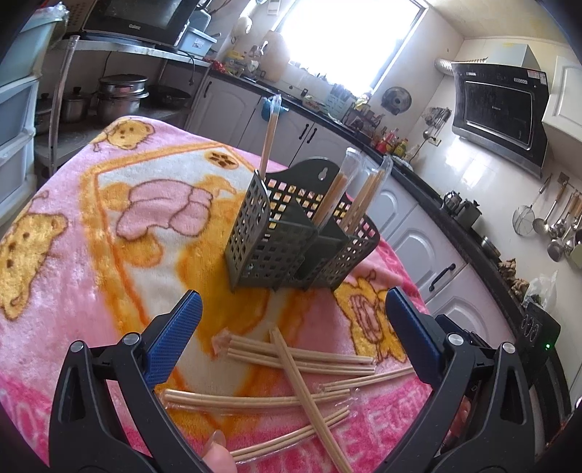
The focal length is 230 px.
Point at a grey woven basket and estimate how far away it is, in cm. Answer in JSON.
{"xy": [275, 248], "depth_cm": 23.3}
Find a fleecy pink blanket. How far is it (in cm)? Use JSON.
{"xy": [130, 227], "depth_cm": 23.1}
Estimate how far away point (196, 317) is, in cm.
10.2
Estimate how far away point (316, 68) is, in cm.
166.4
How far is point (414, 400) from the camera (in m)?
0.223
